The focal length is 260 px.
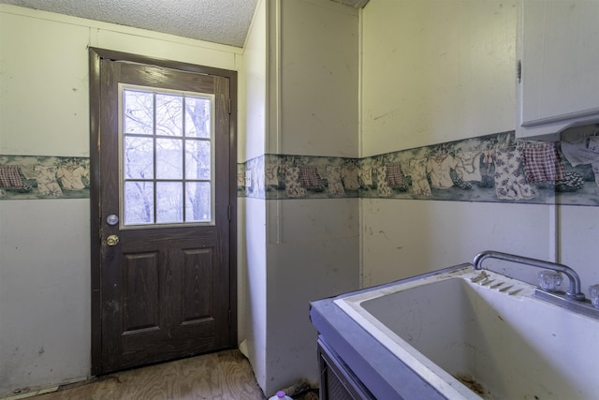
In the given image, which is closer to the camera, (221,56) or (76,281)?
(76,281)

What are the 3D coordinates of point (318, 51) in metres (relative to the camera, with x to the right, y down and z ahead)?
(0.12, -0.92, 1.64)

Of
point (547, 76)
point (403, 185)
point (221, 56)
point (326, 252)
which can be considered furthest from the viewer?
point (221, 56)

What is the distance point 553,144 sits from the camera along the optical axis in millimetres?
833

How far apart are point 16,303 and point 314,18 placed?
251 cm

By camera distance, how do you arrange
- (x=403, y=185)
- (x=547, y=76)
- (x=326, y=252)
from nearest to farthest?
(x=547, y=76) → (x=403, y=185) → (x=326, y=252)

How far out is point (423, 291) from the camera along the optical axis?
0.84 meters

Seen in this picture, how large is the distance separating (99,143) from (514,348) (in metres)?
2.30

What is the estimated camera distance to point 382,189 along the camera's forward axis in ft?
5.09

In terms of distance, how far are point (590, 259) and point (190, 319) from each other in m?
2.13

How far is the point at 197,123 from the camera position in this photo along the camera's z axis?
1.95 m

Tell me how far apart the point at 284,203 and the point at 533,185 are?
44.0 inches

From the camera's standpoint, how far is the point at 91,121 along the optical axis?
67.8 inches

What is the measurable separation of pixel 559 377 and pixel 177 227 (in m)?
1.98

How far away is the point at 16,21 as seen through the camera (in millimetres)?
1600

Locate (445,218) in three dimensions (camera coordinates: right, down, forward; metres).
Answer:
(0.65, 0.08, 1.19)

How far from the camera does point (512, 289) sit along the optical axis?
2.65 feet

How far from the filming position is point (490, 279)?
34.6 inches

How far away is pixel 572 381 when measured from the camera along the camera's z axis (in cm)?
65

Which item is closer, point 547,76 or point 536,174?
point 547,76

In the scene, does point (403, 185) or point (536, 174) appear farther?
point (403, 185)

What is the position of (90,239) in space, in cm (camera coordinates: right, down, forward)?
(-137, 26, 173)

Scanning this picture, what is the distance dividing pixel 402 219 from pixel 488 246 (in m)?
0.43
